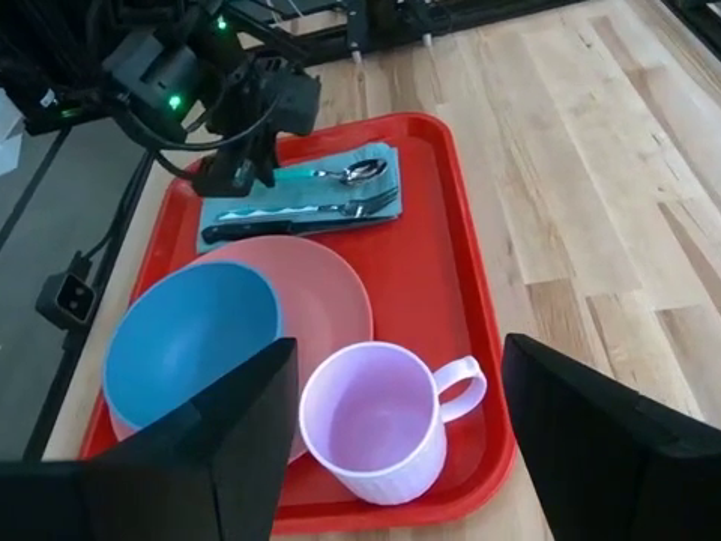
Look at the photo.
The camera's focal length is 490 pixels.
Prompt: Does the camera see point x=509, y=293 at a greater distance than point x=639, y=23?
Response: No

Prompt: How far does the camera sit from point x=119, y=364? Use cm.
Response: 39.4

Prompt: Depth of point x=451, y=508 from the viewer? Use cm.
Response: 31.2

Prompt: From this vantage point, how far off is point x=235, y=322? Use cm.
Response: 43.8

